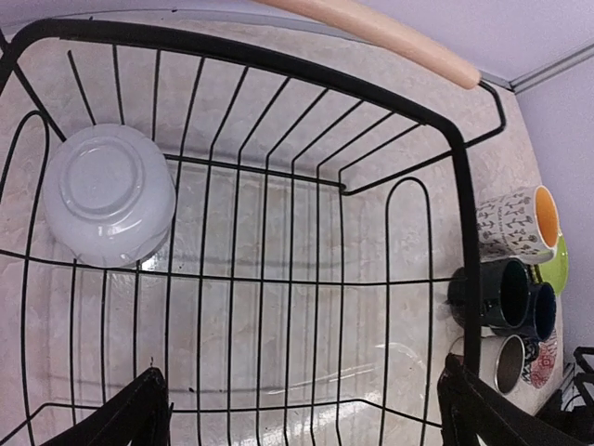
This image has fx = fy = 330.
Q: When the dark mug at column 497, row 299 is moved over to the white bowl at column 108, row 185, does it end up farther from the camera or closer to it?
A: Closer
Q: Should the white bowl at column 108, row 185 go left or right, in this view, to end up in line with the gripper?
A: Right
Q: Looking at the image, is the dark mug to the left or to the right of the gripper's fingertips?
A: Right
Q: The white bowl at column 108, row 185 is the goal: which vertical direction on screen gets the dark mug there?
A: Up
